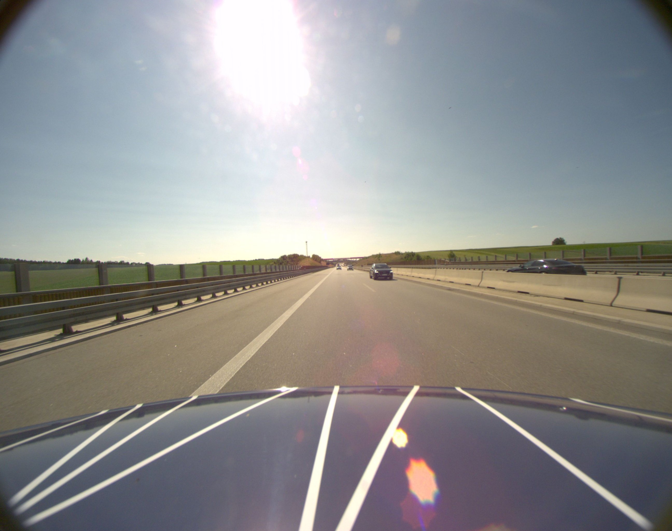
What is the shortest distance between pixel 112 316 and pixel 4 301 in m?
1.87

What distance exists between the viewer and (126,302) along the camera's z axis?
28.0 ft

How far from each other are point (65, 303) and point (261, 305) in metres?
5.70

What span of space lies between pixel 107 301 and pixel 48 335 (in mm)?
1352

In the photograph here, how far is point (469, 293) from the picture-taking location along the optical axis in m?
12.0

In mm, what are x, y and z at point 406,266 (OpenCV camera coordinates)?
(21445, -382, 73396)

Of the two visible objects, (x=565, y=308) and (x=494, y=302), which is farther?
(x=494, y=302)

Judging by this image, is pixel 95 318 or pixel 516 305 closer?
pixel 95 318

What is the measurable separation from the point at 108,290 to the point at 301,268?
40.7m

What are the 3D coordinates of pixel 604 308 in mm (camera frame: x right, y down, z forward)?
(7480, 1126, 6603)

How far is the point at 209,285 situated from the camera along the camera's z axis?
469 inches

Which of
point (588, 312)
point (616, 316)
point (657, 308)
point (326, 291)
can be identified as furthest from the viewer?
point (326, 291)

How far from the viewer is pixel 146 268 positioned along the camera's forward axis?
32.0 ft

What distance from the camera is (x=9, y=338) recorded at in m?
4.50

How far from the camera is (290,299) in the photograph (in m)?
11.9

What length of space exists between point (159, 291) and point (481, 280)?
15487mm

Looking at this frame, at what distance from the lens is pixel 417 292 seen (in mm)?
13831

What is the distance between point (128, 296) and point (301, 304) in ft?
20.9

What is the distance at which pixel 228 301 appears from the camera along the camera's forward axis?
12.0 metres

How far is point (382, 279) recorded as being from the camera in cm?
2567

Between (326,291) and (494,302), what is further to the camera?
(326,291)

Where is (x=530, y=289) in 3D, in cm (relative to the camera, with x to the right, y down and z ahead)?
(759, 85, 930)

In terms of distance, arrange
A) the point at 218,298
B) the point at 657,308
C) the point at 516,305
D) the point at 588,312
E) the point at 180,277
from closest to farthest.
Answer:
the point at 657,308, the point at 588,312, the point at 516,305, the point at 180,277, the point at 218,298
